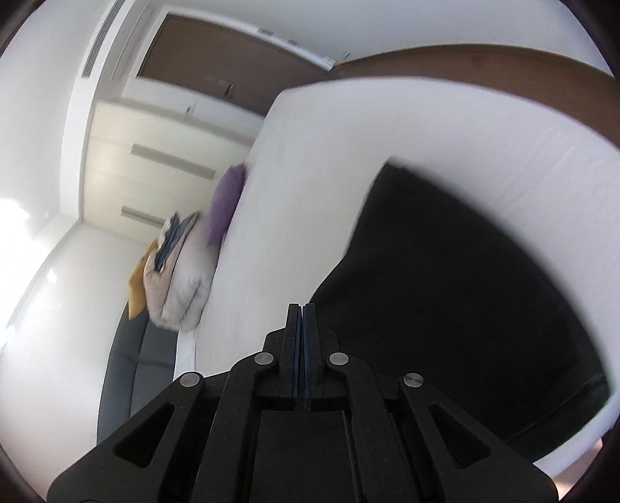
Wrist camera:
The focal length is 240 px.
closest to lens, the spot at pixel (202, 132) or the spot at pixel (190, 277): The spot at pixel (190, 277)
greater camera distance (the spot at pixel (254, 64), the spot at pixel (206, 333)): The spot at pixel (254, 64)
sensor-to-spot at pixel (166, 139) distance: 2.0 metres
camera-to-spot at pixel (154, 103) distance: 2.2 metres
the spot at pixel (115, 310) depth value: 1.7 metres
